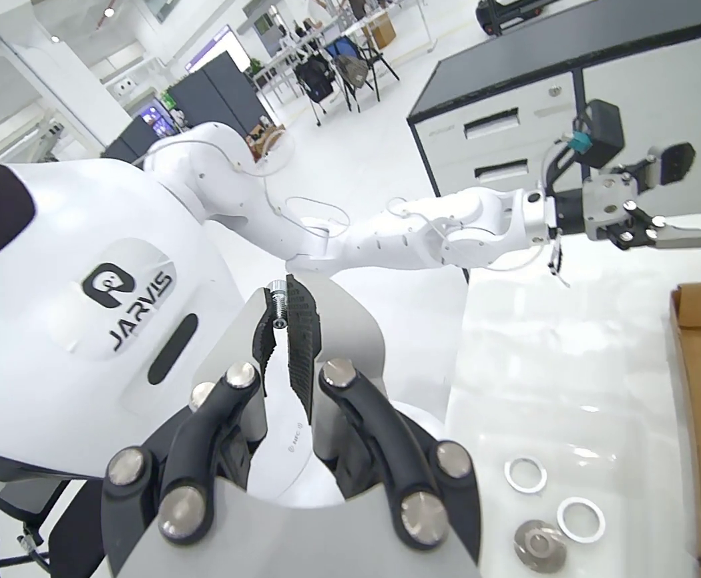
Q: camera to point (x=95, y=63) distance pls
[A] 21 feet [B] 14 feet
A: B
